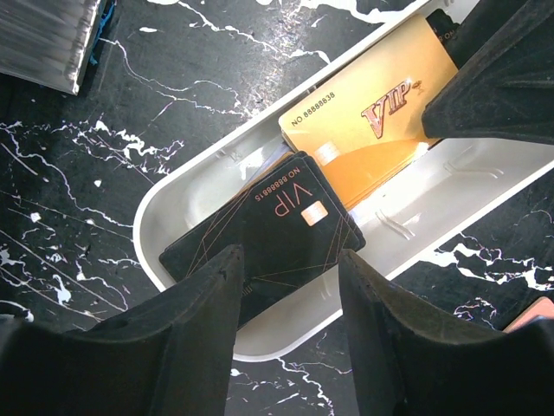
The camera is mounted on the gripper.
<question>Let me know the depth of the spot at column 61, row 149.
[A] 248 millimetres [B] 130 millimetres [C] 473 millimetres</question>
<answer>A</answer>
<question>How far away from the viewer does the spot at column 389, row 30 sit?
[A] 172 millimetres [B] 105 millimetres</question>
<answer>A</answer>
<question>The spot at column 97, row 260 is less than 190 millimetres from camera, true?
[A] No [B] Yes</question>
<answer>A</answer>
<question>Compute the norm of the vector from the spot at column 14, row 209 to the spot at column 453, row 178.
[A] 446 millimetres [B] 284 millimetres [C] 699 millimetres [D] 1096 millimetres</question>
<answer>B</answer>
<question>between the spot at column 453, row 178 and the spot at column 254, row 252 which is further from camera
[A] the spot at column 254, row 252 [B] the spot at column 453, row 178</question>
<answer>B</answer>
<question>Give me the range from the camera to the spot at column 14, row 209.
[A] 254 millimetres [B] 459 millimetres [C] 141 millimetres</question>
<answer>A</answer>
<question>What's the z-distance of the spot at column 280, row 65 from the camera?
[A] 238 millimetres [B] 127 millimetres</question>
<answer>A</answer>
